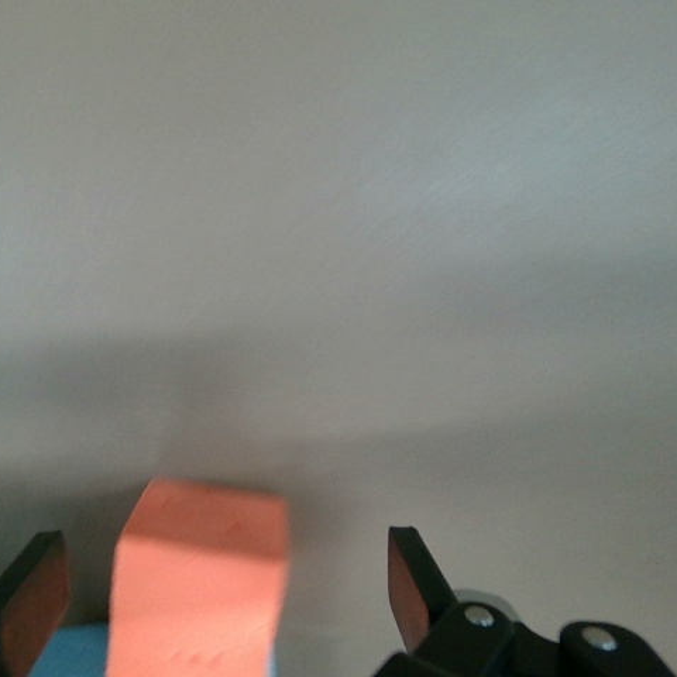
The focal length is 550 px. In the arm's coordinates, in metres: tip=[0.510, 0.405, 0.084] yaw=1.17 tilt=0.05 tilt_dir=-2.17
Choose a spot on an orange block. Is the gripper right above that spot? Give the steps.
Orange block: at (202, 549)
Spot straight below the gripper: (247, 450)
Offset right in the picture ≈ -0.013 m
Offset up in the picture ≈ -0.018 m
Picture right, in the arm's axes = (cos(yaw), sin(yaw)) = (cos(1.17), sin(1.17)) = (0.390, 0.921)
Picture up, in the arm's axes = (-sin(yaw), cos(yaw)) = (-0.921, 0.390)
Move = offset right × picture right + offset up × picture up = -0.013 × (0.390, 0.921) + (-0.018) × (-0.921, 0.390) = (0.012, -0.019) m
Goal = tip + move = (0.510, 0.405) + (0.012, -0.019) = (0.522, 0.386) m
Length of the move = √(0.012² + (-0.019)²) = 0.022 m
Lined up (within 0.02 m)? 0.022 ≥ 0.02, so no
